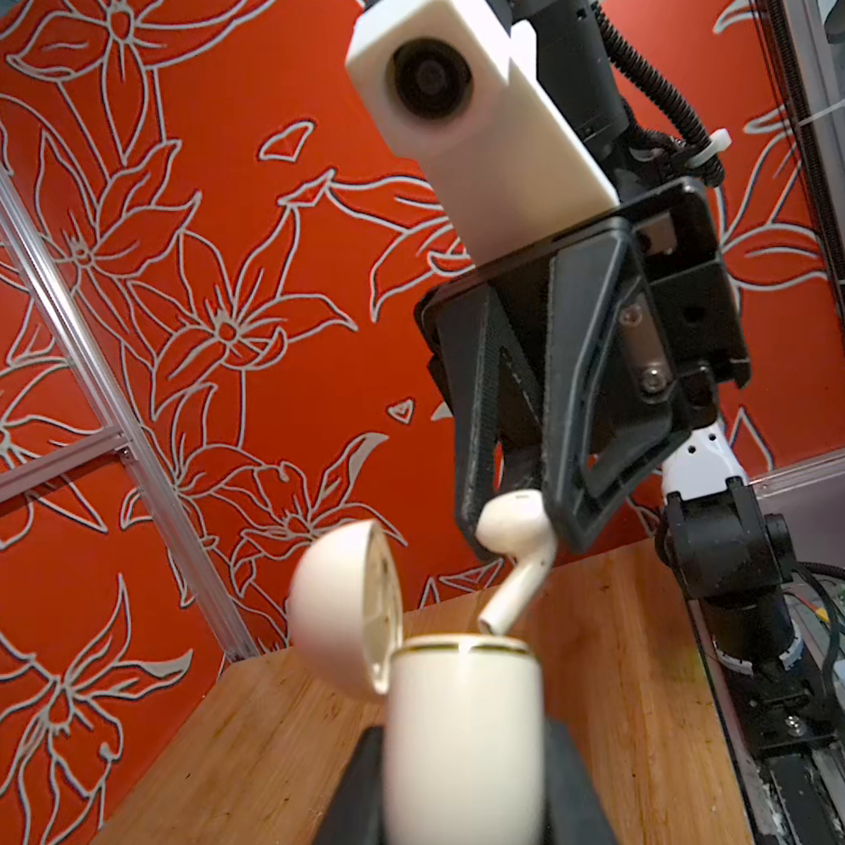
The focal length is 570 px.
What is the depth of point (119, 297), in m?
0.866
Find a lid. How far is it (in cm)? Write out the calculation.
Position in the image: (345, 602)
Endpoints: (335, 529), (354, 696)
Apparent span = √((354 − 335)² + (696 − 529)²) = 168 px
Physical span ≈ 2.4 cm
Distance = focal length × physical span ÷ apparent span = 570 × 2.4 ÷ 168 = 8.1 cm
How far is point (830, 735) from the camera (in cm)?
39.8
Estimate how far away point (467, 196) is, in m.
0.177
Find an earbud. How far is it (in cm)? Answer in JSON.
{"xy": [515, 528], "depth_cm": 12.5}
